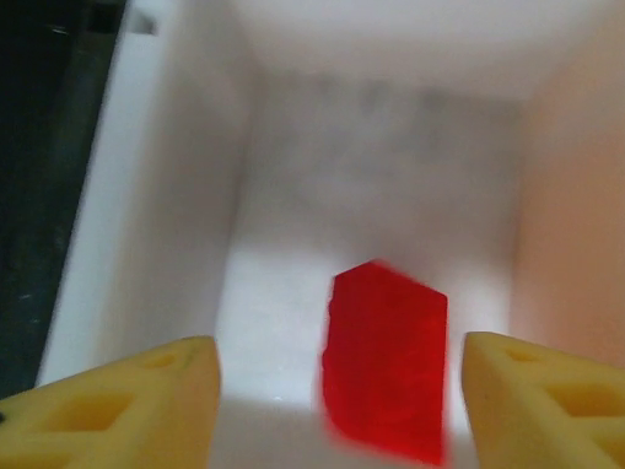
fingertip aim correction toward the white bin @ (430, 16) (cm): 2.5 right / 5.6 up
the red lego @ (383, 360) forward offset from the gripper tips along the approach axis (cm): 2.3
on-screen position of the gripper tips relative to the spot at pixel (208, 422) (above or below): above
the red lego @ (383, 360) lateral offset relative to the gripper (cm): 1.2 right
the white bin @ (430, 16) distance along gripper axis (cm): 6.4
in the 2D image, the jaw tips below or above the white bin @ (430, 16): below
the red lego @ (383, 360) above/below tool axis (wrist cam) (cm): 2.5 down
